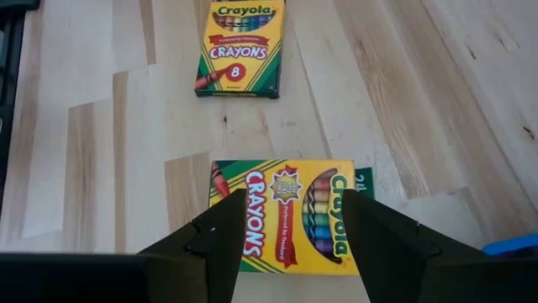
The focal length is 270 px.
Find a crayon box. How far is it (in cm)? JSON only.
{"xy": [241, 45], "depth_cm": 24.0}
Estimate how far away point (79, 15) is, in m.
0.288
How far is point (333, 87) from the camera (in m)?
0.231
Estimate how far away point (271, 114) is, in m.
0.229
